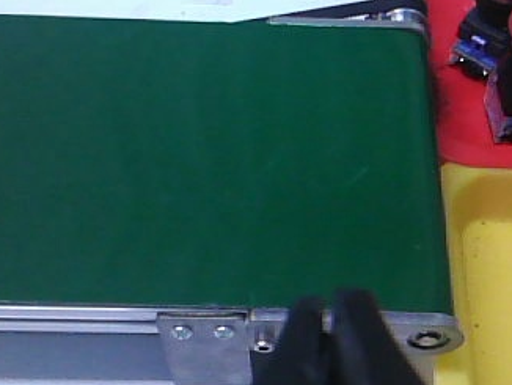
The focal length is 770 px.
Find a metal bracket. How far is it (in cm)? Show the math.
Pixel: (203, 341)
Edges: (164, 348), (247, 348)
Size in the image = 247 - 164 = 83 px
Actual size ≈ 3.2 cm
Depth = focal length × actual size / size in the image = 770 × 3.2 / 83 = 29.7 cm
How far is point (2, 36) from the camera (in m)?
0.36
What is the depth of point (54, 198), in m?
0.31
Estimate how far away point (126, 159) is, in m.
0.32
